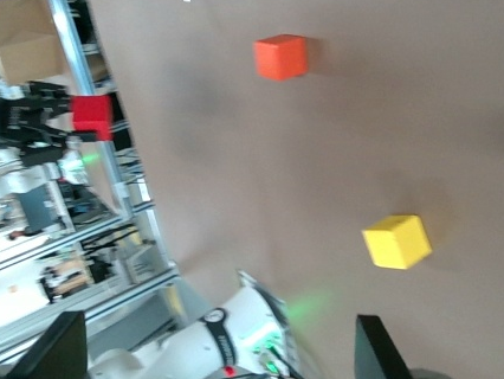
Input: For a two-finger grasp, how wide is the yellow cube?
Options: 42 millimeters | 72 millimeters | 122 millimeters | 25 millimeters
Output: 72 millimeters
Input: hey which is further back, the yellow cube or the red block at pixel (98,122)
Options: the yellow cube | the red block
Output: the red block
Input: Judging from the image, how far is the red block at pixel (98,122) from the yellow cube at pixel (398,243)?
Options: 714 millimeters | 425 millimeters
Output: 425 millimeters
